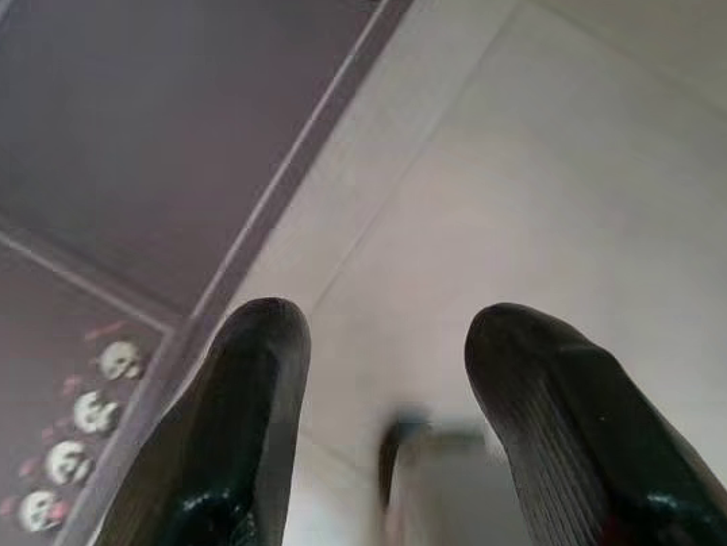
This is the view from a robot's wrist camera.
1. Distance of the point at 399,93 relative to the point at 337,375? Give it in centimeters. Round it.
34 cm
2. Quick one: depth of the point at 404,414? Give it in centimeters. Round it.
63 cm
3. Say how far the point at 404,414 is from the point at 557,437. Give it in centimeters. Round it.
58 cm
